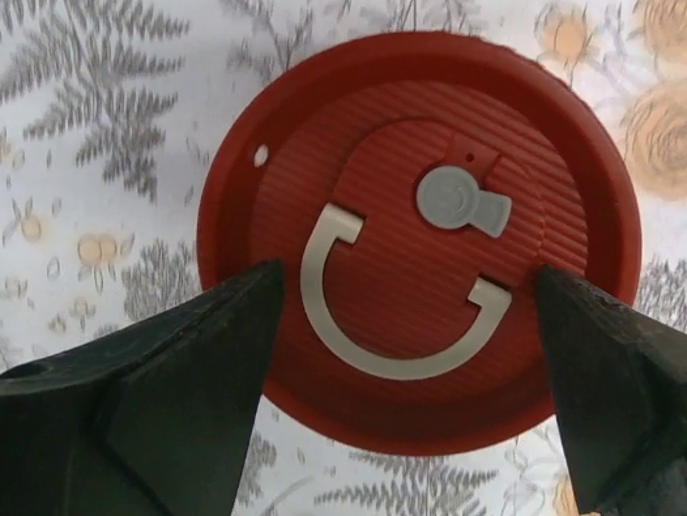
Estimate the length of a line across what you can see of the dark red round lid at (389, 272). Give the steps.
Real size ≈ 11.1 cm
Edges: (289, 414), (537, 65)
Apparent size = √((537 − 289)² + (414 − 65)²) = 428 px
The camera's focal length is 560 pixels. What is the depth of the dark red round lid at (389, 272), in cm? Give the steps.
Depth = focal length × real size / apparent size = 560 × 11.1 / 428 = 14.5 cm
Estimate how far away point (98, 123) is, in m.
0.205
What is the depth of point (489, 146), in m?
0.142
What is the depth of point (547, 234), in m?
0.146
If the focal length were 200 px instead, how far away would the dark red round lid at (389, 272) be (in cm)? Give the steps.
Depth = focal length × real size / apparent size = 200 × 11.1 / 428 = 5.2 cm
